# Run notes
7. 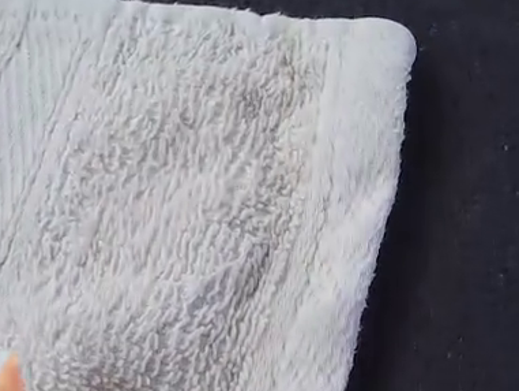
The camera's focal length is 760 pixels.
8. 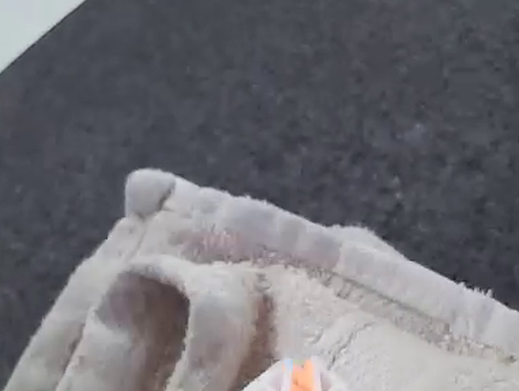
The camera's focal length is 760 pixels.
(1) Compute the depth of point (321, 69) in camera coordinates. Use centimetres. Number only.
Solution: 27.9
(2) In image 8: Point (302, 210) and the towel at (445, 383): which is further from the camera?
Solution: point (302, 210)
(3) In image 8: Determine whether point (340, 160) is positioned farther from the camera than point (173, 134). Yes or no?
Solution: No
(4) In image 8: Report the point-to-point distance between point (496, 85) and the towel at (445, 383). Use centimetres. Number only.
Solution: 11.7
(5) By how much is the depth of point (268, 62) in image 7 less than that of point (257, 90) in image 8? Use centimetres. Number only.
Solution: 13.7
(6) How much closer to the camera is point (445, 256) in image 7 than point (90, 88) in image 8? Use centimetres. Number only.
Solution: 21.0
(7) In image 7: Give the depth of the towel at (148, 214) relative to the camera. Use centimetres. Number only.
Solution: 13.8
